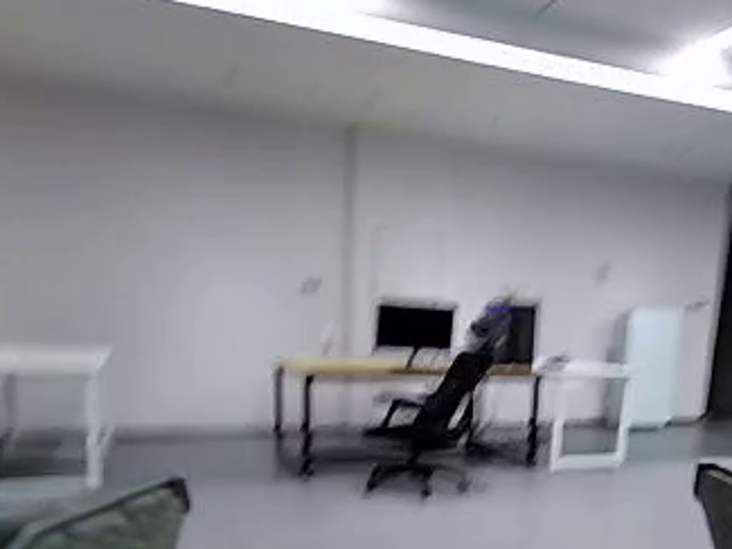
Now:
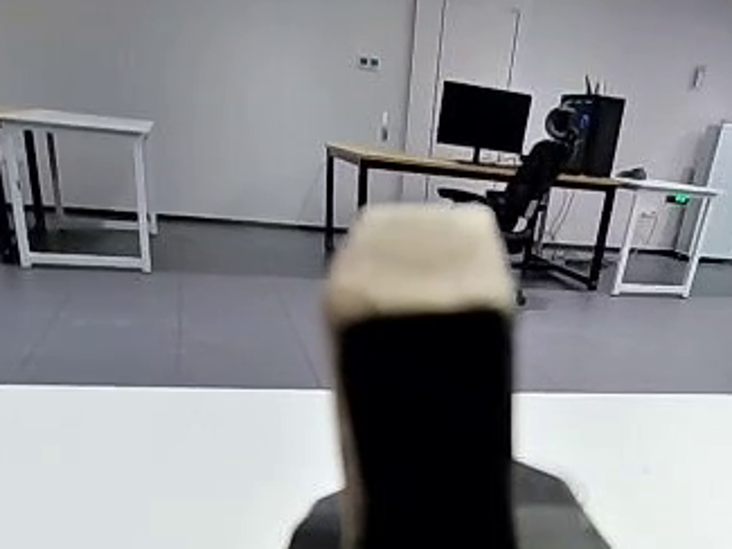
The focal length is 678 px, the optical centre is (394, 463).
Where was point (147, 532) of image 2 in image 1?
out of view
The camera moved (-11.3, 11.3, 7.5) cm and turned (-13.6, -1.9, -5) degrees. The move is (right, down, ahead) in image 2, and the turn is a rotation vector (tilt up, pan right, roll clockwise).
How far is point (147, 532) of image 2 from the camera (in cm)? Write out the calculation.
In image 1: out of view, so can't triangulate
Depth ≈ 25.9 cm
